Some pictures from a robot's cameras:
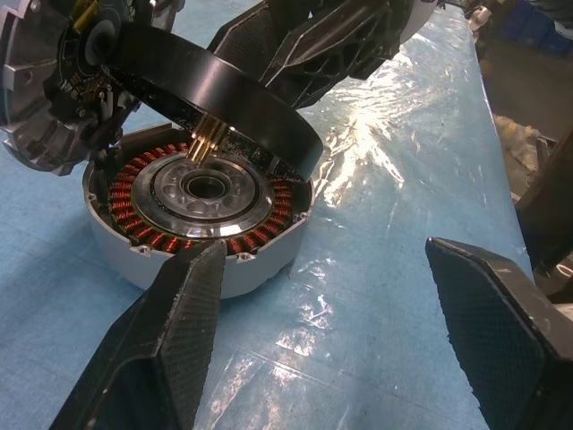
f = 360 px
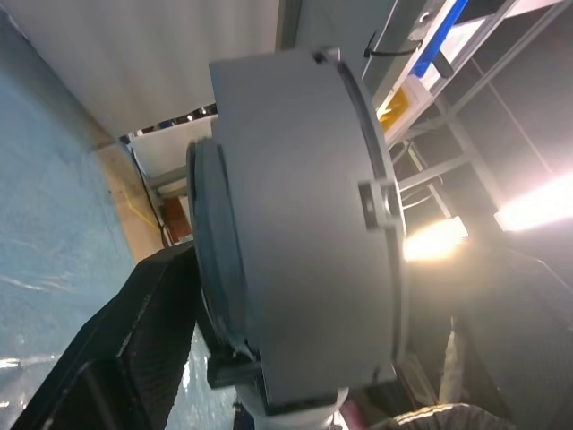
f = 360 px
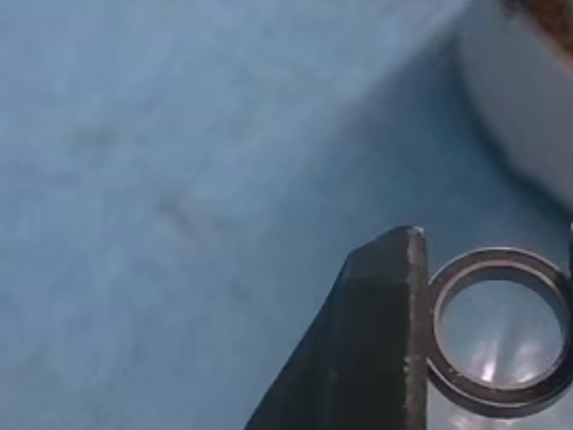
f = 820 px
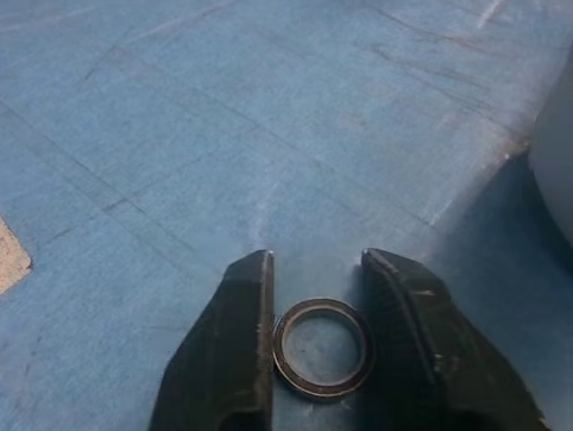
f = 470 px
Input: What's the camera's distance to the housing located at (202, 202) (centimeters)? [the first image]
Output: 13.2 cm
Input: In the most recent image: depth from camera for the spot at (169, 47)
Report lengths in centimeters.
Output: 15.7 cm
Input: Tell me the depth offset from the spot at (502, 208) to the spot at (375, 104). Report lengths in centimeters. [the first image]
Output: 7.8 cm
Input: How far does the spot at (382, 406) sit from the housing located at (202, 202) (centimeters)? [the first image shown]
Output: 9.7 cm
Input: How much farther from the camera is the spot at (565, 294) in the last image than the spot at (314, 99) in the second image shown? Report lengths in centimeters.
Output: 2.5 cm
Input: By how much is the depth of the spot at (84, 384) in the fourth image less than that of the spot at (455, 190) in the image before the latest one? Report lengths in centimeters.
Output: 5.5 cm
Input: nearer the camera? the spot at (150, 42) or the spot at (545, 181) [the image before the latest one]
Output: the spot at (545, 181)
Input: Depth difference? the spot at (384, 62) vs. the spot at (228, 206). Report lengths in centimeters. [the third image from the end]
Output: 32.9 cm
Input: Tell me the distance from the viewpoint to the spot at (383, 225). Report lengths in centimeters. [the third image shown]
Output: 13.9 cm
